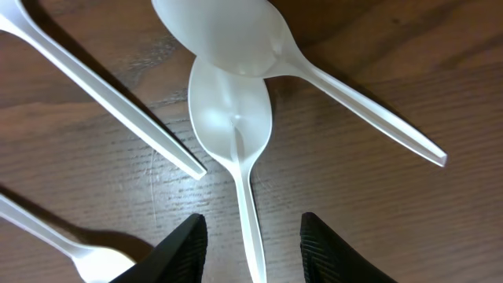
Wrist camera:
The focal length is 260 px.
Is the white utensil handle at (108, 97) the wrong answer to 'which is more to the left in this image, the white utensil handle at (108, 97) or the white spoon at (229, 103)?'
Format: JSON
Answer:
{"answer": "no"}
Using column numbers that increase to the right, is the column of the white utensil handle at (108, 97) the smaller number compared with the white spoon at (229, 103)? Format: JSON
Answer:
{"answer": "yes"}
